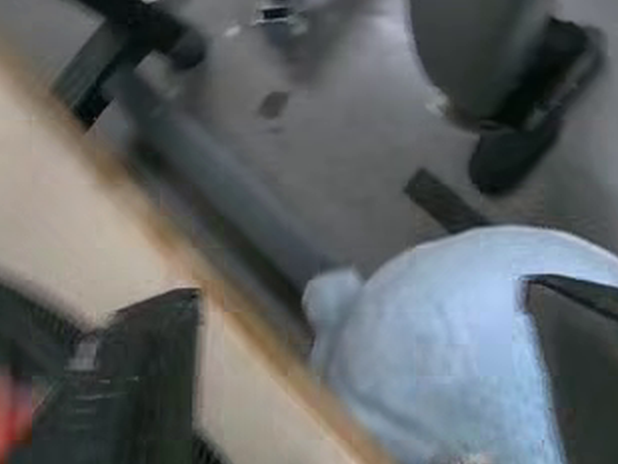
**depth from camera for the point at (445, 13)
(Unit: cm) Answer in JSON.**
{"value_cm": 43.3}

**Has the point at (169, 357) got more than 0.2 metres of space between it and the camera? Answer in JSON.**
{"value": false}

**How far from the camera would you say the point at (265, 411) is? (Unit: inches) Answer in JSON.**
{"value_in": 5.9}

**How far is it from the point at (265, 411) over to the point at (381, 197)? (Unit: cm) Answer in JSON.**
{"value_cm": 75.2}

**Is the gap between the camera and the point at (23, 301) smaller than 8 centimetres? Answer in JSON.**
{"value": false}

